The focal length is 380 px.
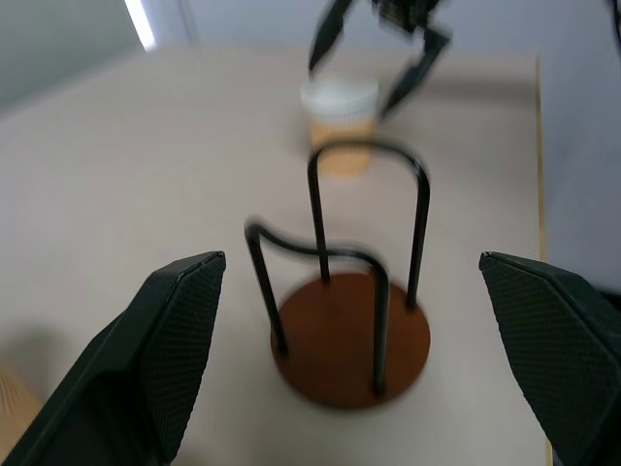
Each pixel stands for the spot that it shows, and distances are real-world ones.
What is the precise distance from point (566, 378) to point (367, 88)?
13.27 inches

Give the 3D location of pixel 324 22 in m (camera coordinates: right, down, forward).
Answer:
(0.011, -0.179, 0.319)

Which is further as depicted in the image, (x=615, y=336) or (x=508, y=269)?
(x=508, y=269)

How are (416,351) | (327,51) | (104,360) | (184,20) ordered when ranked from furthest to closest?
(184,20) → (327,51) → (416,351) → (104,360)

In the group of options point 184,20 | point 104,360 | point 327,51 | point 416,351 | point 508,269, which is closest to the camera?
point 104,360

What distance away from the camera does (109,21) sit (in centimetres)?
88.8

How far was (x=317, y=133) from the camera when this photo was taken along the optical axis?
0.378m

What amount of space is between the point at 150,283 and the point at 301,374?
172mm

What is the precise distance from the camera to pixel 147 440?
0.064 metres

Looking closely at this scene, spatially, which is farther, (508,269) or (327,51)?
(327,51)

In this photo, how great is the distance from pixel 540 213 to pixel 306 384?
0.247 meters

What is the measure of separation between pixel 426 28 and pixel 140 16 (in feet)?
2.945

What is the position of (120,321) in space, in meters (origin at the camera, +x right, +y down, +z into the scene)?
(-0.033, 0.015, 0.066)

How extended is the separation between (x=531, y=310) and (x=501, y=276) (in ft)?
0.047

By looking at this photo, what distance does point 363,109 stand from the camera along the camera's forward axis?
354 mm

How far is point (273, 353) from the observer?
24.3 centimetres

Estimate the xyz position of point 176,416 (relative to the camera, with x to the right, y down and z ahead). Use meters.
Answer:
(-0.025, 0.034, 0.070)

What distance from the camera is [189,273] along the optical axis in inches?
3.14

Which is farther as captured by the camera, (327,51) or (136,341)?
(327,51)

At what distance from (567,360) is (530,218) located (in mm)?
288

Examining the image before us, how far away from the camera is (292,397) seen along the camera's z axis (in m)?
0.227

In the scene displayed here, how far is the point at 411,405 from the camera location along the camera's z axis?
215 millimetres

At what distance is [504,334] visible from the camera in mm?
93
